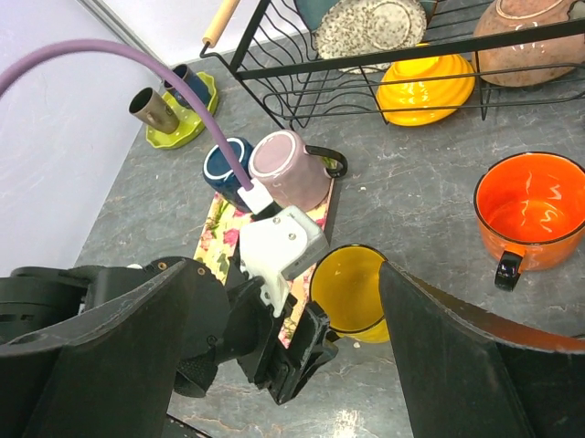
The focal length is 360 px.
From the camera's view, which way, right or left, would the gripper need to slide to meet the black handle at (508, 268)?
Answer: right
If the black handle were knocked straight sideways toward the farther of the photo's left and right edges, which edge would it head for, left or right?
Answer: left
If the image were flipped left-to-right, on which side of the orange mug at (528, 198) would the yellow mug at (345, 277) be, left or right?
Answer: right
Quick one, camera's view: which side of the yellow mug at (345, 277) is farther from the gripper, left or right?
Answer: right
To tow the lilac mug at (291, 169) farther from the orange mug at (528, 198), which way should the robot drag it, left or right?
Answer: left
